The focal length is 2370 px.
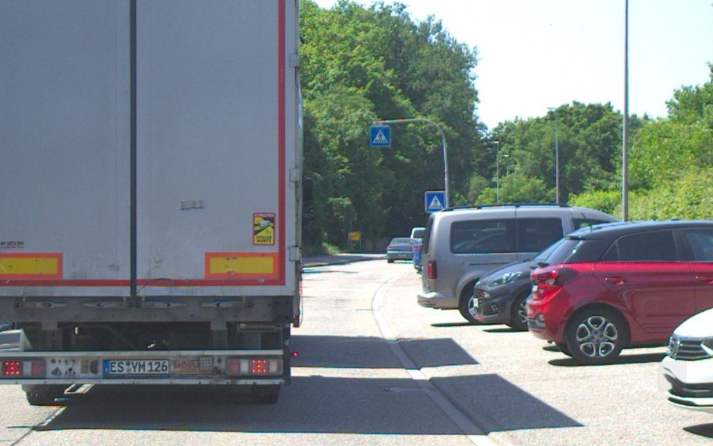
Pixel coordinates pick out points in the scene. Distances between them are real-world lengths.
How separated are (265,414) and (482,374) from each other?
6.03m

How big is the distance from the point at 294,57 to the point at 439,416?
3262mm

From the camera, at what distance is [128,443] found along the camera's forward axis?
639 inches

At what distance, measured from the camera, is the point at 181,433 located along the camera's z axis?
17032 mm

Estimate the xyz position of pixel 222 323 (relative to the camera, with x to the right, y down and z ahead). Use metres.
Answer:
(-1.09, 0.81, 19.36)

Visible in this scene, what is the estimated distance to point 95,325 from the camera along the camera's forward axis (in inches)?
818

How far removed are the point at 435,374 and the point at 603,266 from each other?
2335 mm

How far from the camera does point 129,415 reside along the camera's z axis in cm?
1816

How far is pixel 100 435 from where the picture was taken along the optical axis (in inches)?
672

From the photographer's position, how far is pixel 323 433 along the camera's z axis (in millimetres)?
17083

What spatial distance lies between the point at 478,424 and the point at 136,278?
2.80 meters

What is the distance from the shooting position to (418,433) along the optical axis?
17223 mm

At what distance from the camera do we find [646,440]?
625 inches

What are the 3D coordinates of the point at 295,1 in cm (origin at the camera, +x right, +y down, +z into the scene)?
(-45, -161, 1745)

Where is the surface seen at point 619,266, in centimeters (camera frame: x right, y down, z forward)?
(282, 47, 2557)

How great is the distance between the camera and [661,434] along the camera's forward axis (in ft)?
53.7
